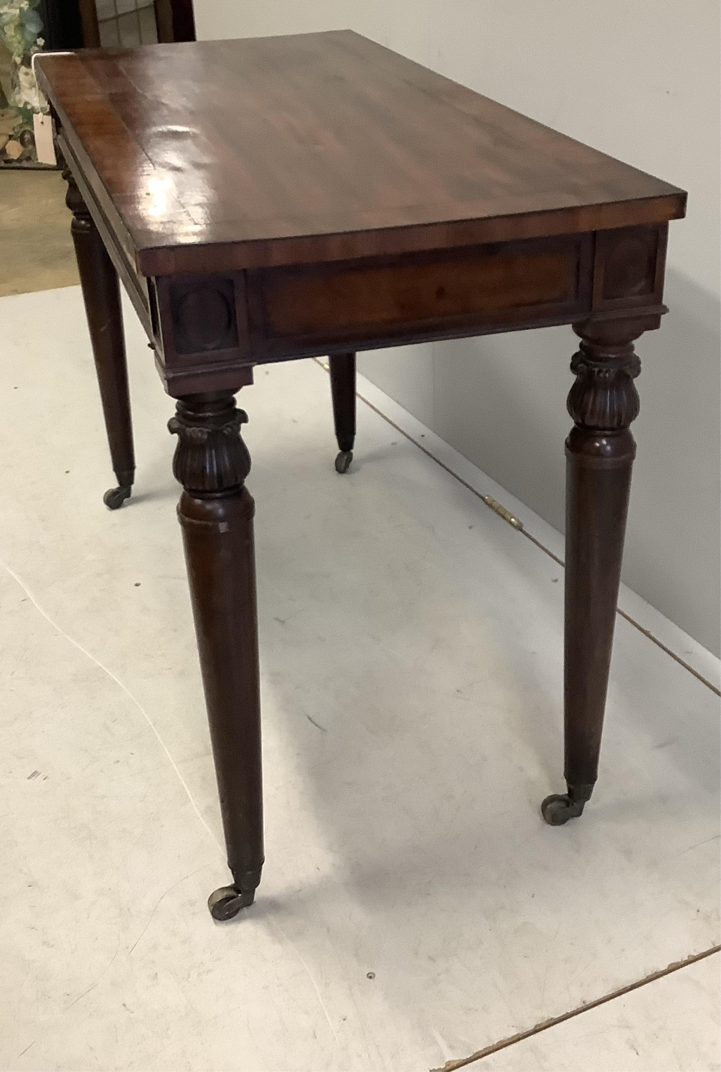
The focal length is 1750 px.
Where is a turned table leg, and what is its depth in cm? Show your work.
Location: (224, 623)
Edges: (207, 396), (246, 902)
Size in the image = √((246 − 207)² + (902 − 396)²) = 508 px
Physical size ≈ 55.9 cm
Depth = focal length × physical size ÷ size in the image = 1750 × 55.9 ÷ 508 = 192.6 cm
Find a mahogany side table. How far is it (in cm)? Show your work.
Location: (340, 274)
Edges: (237, 43), (559, 821)
Size in the image = √((559 − 237)² + (821 − 43)²) = 842 px
Physical size ≈ 93.0 cm
Depth = focal length × physical size ÷ size in the image = 1750 × 93.0 ÷ 842 = 193.3 cm
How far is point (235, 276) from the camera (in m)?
1.760
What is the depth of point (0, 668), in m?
2.575
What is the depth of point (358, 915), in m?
2.110
